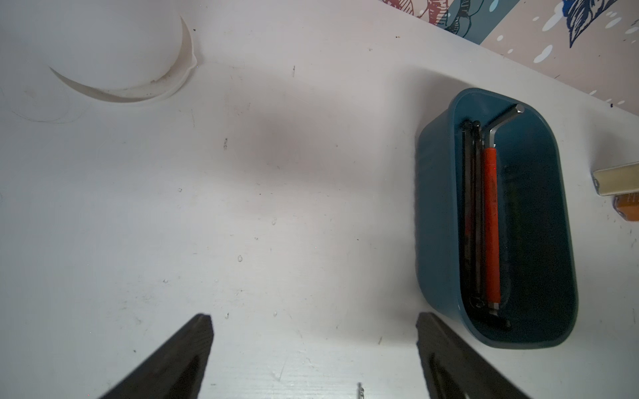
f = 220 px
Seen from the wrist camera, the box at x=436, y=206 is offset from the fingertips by 0.127 m to the right.
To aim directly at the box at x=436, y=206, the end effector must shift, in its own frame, down.
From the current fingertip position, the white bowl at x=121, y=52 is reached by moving 0.139 m to the left, 0.101 m up and 0.123 m forward.
